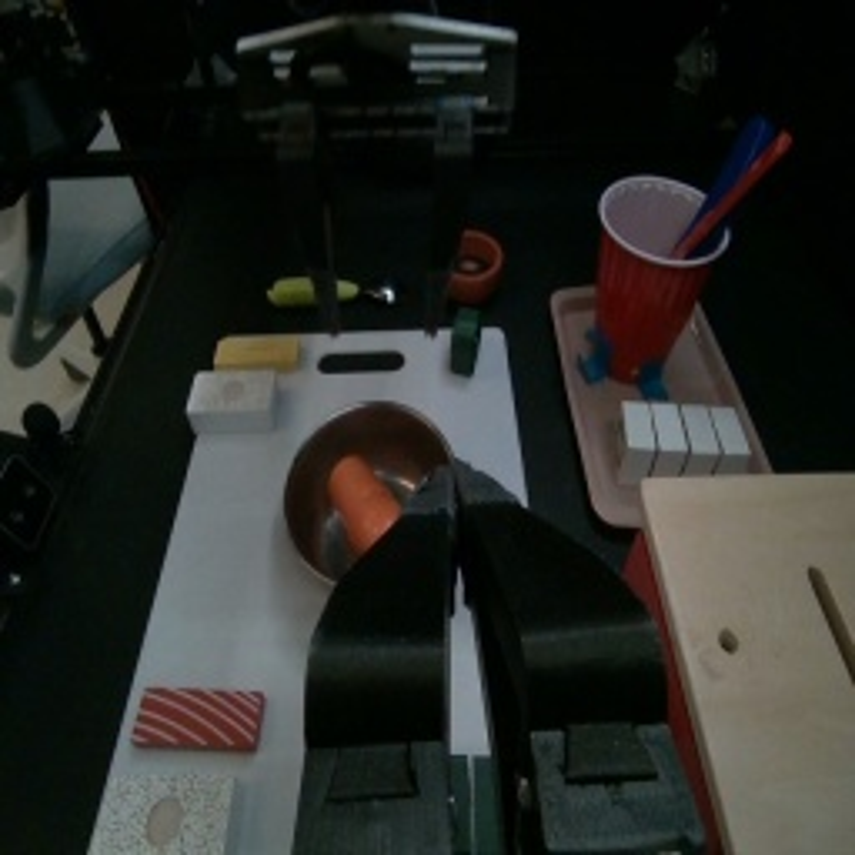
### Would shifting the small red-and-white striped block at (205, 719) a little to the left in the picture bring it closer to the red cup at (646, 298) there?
No

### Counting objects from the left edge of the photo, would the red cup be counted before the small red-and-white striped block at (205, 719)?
No

